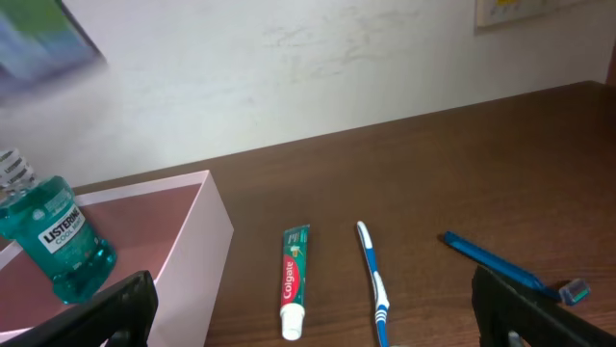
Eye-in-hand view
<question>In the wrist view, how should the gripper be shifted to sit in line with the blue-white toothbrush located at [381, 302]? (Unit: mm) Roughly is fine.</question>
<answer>Move 63 mm to the right and 136 mm down to align with the blue-white toothbrush located at [381, 302].</answer>
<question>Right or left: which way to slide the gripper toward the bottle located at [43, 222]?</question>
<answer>Hmm, left.</answer>
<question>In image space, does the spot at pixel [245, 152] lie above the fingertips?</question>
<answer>Yes.</answer>
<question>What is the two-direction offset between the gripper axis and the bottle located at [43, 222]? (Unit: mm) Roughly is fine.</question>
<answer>Aligning the claw with the bottle located at [43, 222] in the tool frame takes 263 mm to the left and 102 mm down.</answer>
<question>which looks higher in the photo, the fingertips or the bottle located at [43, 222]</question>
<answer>The bottle located at [43, 222] is higher in the photo.</answer>
